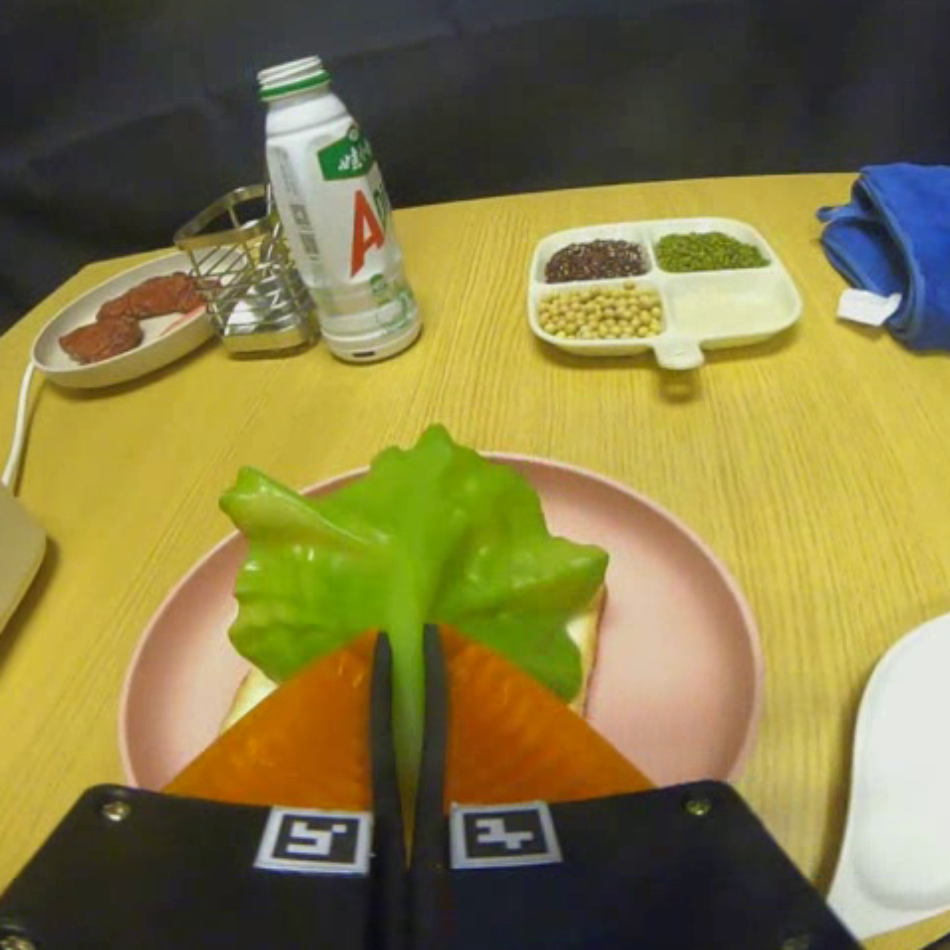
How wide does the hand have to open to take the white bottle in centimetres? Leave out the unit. 6.1
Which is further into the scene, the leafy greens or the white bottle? white bottle
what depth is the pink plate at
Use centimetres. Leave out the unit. 18.5
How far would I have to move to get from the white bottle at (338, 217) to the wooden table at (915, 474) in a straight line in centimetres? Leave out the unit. 32.7
